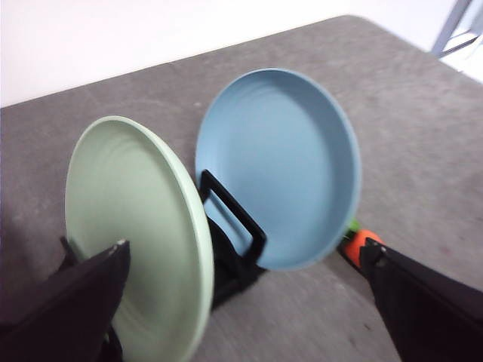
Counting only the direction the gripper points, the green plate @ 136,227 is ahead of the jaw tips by 14.8cm.
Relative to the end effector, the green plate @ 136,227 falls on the left.
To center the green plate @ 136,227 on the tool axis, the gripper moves 9.5cm to the left and 6.9cm down.
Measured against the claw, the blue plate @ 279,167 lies right.
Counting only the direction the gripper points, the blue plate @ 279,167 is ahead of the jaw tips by 22.9cm.
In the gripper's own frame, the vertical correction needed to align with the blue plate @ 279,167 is 4.0cm down.
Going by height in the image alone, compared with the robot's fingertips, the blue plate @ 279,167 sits higher.
